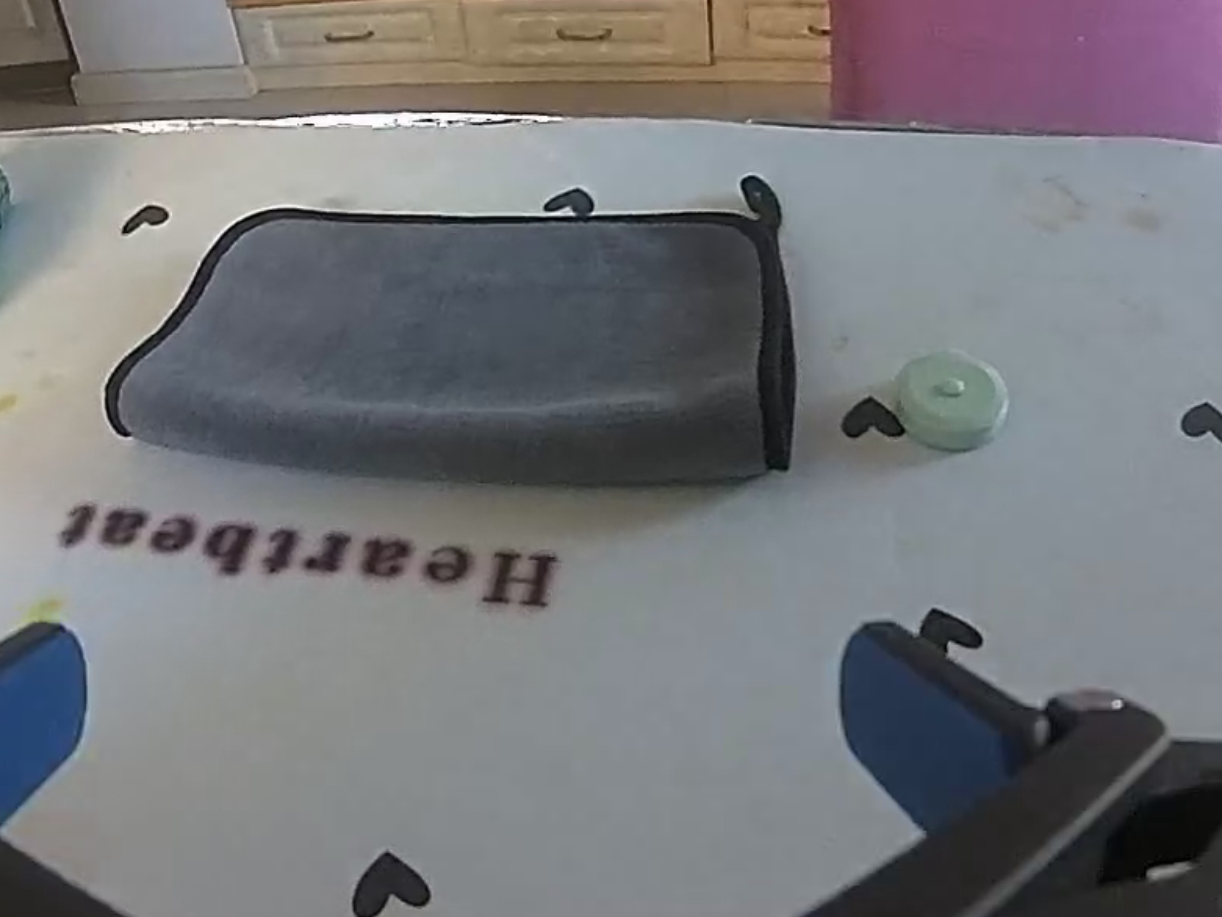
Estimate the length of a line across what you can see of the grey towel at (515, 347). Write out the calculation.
True span ≈ 29.7 cm
Opposite edges: (141, 345), (792, 350)
Span in the image = √((792 − 141)² + (350 − 345)²) = 651 px
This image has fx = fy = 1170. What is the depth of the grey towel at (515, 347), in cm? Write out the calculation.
Depth = focal length × true span / span in the image = 1170 × 29.7 / 651 = 53.4 cm
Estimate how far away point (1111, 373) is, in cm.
47.3
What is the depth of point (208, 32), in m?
2.37
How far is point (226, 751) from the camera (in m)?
0.39
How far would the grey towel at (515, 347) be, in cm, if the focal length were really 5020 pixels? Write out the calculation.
Depth = focal length × true span / span in the image = 5020 × 29.7 / 651 = 229.0 cm
